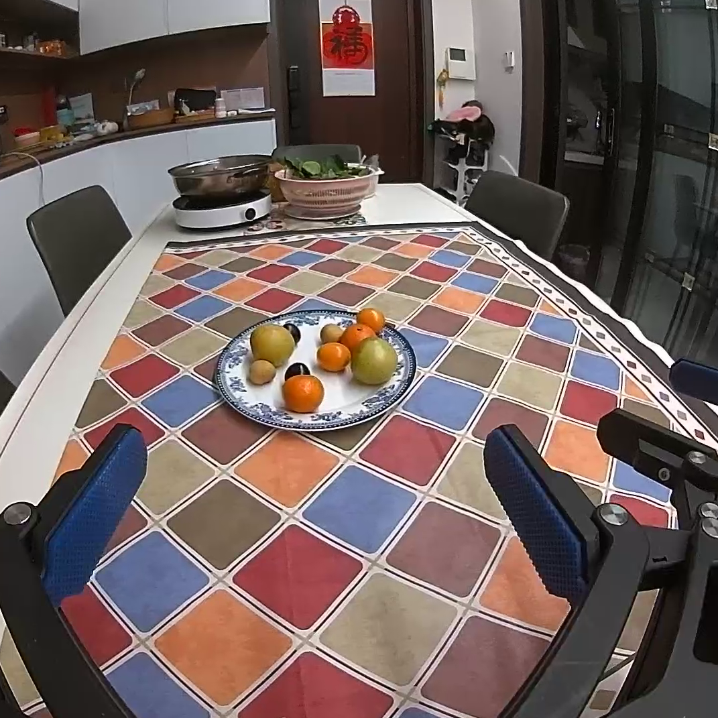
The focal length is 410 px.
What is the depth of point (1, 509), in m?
0.265
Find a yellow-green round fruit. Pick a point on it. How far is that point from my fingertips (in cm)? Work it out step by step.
Where the fingertips would meet: at (314, 418), depth ≈ 13.1 cm
Yellow-green round fruit: at (273, 343), depth ≈ 43.9 cm
Forward = object depth - fingertip depth = 43.9 - 13.1 = 30.8 cm
Right of the fingertips ≈ -4.5 cm
Down from the fingertips ≈ 0.0 cm
Straight-line distance = sqrt(forward^2 + right^2 + down^2) = sqrt(30.8^2 + (-4.5)^2 + 0.0^2) = 31.1 cm
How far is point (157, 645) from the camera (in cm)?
18.7
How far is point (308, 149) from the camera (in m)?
1.556
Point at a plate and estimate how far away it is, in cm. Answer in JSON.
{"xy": [347, 404], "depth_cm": 39.6}
